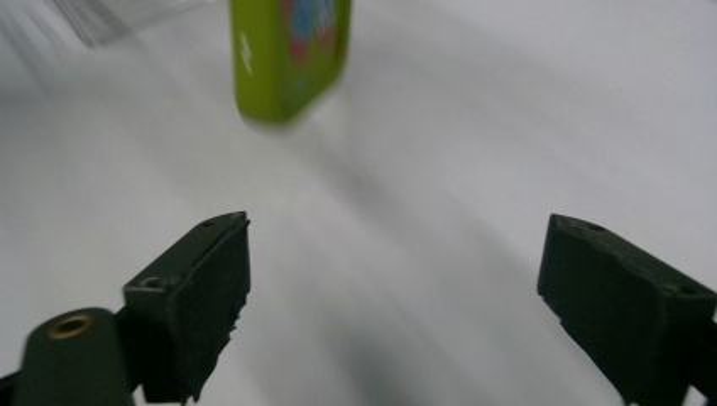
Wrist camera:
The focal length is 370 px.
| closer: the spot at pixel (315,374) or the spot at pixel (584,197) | the spot at pixel (315,374) |
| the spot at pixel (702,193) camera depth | 17.1 cm |
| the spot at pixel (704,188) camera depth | 17.2 cm |
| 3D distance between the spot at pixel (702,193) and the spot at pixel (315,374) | 19.2 cm |
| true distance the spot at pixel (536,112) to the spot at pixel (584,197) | 5.7 cm |
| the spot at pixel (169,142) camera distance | 19.3 cm |
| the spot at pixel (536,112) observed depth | 20.1 cm |
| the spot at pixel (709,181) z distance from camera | 17.4 cm |
